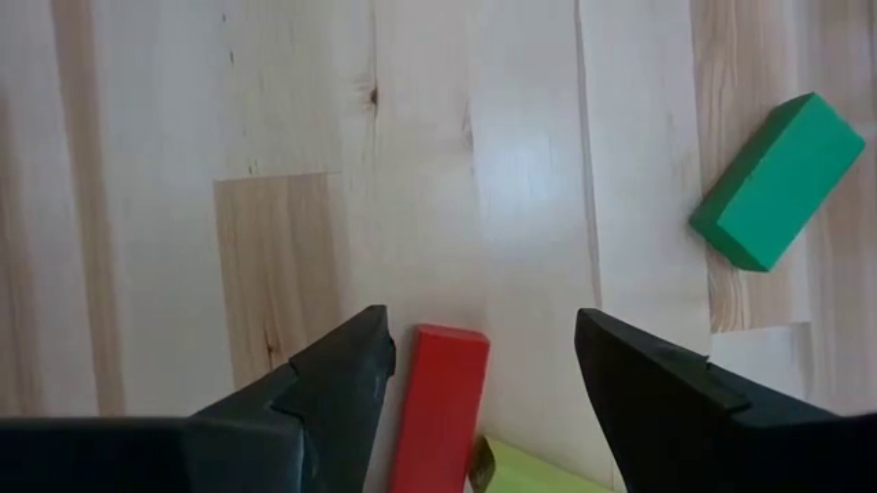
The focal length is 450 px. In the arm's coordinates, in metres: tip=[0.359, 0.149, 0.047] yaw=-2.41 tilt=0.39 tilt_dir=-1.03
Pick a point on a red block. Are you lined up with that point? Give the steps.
Red block: at (446, 381)
Where the gripper would land: (465, 303)
Gap right in the image ≈ -0.008 m
Gap up in the image ≈ -0.024 m
Image right, in the arm's axes = (cos(yaw), sin(yaw)) = (cos(-2.41), sin(-2.41)) = (-0.744, -0.668)
Image up, in the arm's axes = (-sin(yaw), cos(yaw)) = (0.668, -0.744)
Move = gap right × image right + gap up × image up = -0.008 × (-0.744, -0.668) + (-0.024) × (0.668, -0.744) = (-0.010, 0.023) m
Target = tip + move = (0.359, 0.149) + (-0.010, 0.023) = (0.349, 0.172) m
Length of the move = √((-0.010)² + 0.023²) = 0.025 m
Lined up (within 0.02 m)? 0.025 ≥ 0.02, so no
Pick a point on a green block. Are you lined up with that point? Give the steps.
Green block: at (792, 162)
Where the gripper would land: (465, 303)
Gap right in the image ≈ 0.116 m
Gap up in the image ≈ 0.050 m
Image right, in the arm's axes = (cos(yaw), sin(yaw)) = (cos(-2.41), sin(-2.41)) = (-0.744, -0.668)
Image up, in the arm's axes = (-sin(yaw), cos(yaw)) = (0.668, -0.744)
Move = gap right × image right + gap up × image up = 0.116 × (-0.744, -0.668) + 0.050 × (0.668, -0.744) = (-0.053, -0.115) m
Target = tip + move = (0.359, 0.149) + (-0.053, -0.115) = (0.306, 0.034) m
Length of the move = √((-0.053)² + (-0.115)²) = 0.127 m
Lined up (within 0.02 m)? 0.127 ≥ 0.02, so no
